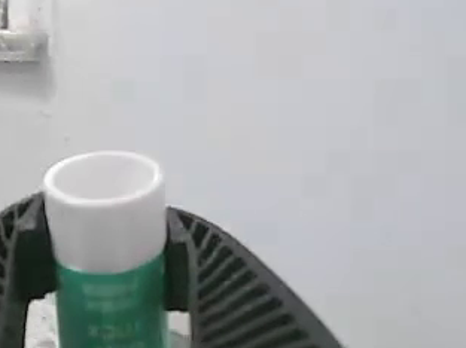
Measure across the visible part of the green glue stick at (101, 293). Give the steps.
Actual span ≈ 1.9 cm
Edge pixels: (57, 294), (164, 292)
Apparent span = √((164 - 57)² + (294 - 292)²) = 107 px
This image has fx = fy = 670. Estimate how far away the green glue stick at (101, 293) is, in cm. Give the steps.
Depth = focal length · actual span / apparent span = 670 · 1.9 / 107 = 11.9 cm
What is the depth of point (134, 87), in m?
0.704
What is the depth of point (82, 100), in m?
0.754
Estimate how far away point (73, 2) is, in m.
0.751
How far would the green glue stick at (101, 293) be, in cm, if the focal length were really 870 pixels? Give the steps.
Depth = focal length · actual span / apparent span = 870 · 1.9 / 107 = 15.4 cm
